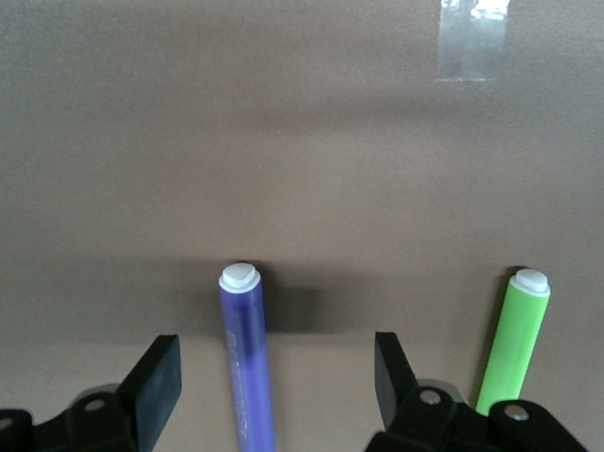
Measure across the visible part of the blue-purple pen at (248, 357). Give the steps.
Physical size ≈ 1.5 cm
Edge pixels: (229, 359), (266, 356)
Size in pixels = √((266 - 229)² + (359 - 356)²) = 37 px
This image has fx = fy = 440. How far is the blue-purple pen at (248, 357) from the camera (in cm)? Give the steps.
Depth = focal length × physical size / size in pixels = 440 × 1.5 / 37 = 17.8 cm
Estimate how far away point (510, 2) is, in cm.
14.8
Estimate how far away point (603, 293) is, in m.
0.191
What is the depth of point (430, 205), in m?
0.169
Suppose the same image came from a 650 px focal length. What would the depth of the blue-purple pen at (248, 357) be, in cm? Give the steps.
Depth = focal length × physical size / size in pixels = 650 × 1.5 / 37 = 26.4 cm
